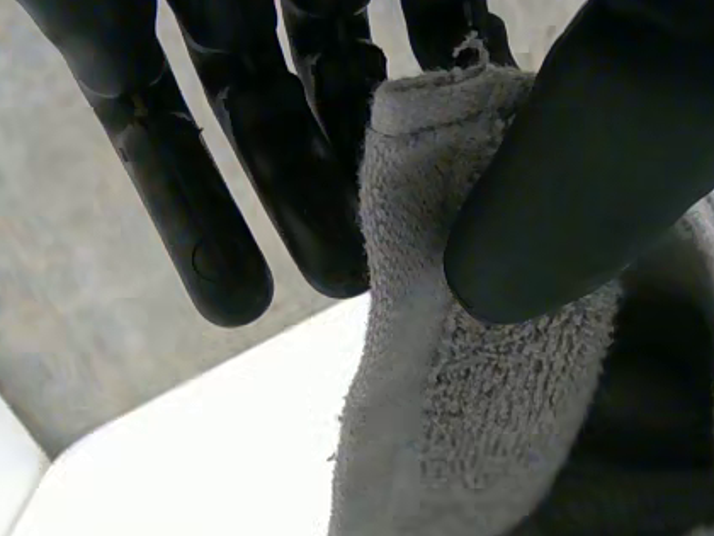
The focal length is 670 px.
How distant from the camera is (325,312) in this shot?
75.2cm

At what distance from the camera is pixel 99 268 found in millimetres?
718

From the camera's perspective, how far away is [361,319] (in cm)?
68.8

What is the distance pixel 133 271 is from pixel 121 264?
0.013 metres

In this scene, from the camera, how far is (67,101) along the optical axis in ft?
2.233

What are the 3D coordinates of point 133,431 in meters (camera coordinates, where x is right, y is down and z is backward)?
(-0.226, 0.167, -0.693)

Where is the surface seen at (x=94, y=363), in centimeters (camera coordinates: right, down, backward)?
(-27.9, 10.3, -73.8)

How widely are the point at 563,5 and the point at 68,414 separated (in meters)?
0.700

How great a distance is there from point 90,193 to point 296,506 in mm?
416

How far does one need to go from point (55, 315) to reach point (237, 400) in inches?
8.98

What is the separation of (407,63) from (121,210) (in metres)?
0.333

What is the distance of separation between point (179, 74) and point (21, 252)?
24.0 centimetres

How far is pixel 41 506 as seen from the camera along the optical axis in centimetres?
62.5

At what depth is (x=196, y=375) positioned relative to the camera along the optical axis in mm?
755

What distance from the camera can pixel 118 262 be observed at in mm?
719

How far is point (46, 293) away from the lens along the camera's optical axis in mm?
716

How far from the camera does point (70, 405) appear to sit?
74.5 centimetres

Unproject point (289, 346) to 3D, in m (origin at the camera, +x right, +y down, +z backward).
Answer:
(-0.069, 0.083, -0.709)
